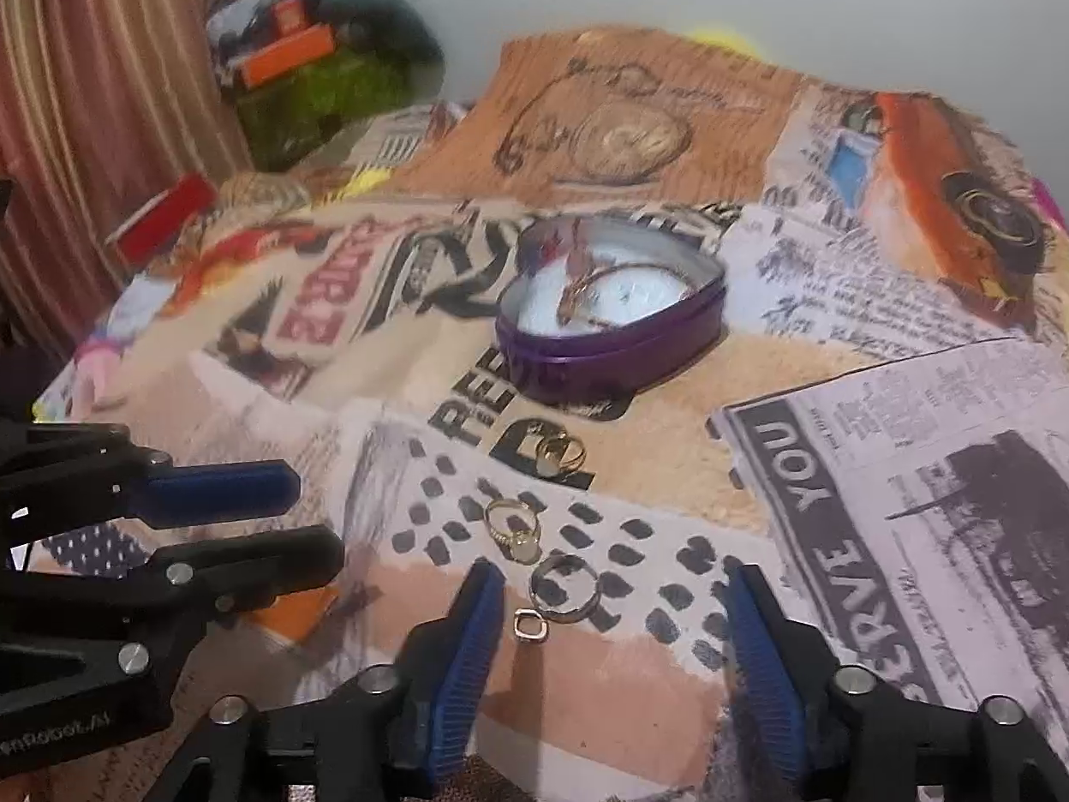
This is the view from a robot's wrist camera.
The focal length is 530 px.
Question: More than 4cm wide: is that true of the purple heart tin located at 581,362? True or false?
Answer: True

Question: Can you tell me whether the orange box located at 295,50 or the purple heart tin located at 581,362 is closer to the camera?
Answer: The purple heart tin

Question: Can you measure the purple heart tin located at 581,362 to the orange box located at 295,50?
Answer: Approx. 61.6in

